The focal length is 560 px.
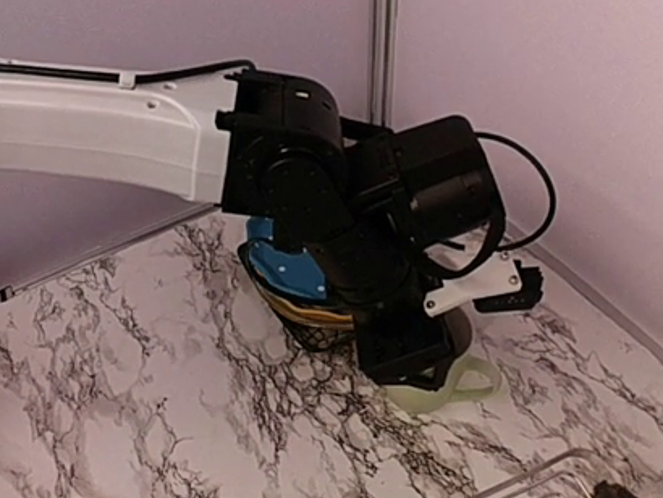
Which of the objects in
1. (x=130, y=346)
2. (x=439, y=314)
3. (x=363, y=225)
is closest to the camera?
(x=363, y=225)

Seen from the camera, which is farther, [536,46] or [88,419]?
[536,46]

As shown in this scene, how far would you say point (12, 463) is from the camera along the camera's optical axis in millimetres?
475

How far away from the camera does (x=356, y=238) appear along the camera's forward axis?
330 millimetres

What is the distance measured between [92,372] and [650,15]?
69.5 centimetres

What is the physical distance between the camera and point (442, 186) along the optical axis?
31.4 cm

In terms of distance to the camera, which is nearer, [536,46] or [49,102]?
[49,102]

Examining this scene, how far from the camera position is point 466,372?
22.03 inches

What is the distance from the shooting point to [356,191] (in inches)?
12.43

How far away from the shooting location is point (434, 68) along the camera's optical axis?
30.58 inches

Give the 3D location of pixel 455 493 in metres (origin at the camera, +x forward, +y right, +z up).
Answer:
(0.463, 0.112, -0.221)

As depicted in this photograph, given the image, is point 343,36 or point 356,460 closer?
point 356,460

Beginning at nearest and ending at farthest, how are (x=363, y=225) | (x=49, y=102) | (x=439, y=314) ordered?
(x=49, y=102)
(x=363, y=225)
(x=439, y=314)

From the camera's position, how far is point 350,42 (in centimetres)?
82.8

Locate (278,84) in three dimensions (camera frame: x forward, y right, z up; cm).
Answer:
(30.5, -3.0, 9.3)

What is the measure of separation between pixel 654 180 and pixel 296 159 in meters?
0.444

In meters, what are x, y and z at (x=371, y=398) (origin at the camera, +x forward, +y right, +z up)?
(0.542, 0.039, -0.149)

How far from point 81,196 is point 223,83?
20.16 inches

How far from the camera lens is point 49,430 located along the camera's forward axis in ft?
1.665

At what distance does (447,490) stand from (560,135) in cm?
42.6

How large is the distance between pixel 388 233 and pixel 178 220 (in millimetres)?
478

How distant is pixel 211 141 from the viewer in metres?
0.272

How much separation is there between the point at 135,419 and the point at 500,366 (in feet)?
1.259
